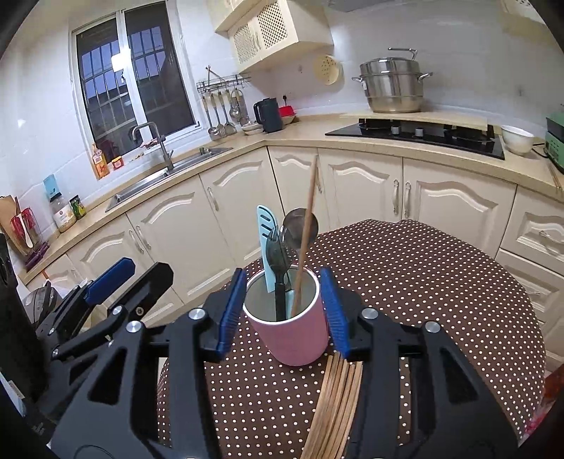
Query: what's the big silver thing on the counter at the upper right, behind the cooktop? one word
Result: Pot
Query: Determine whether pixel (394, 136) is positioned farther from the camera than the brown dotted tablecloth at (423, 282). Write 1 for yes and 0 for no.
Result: 1
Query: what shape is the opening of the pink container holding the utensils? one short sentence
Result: The opening is round.
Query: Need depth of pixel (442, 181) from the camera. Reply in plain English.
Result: The camera is separated from pixel (442, 181) by 52.5 centimeters.
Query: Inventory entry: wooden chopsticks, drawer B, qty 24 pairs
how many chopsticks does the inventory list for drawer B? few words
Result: 24 pairs
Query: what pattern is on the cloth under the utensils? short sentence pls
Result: It has small white polka dots on a dark brown background.
